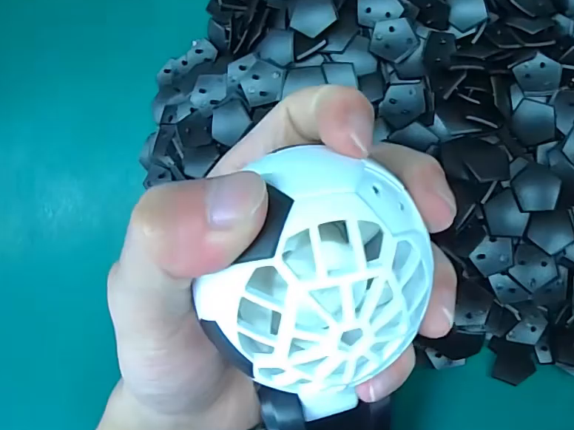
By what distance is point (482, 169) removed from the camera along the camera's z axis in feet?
0.521

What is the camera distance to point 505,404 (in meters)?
0.172

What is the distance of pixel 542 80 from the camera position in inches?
5.93

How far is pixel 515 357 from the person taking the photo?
0.169 m

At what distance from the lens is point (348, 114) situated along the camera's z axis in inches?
4.17

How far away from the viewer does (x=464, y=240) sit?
0.158 m

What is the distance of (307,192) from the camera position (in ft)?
0.315

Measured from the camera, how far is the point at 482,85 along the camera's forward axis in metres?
0.156
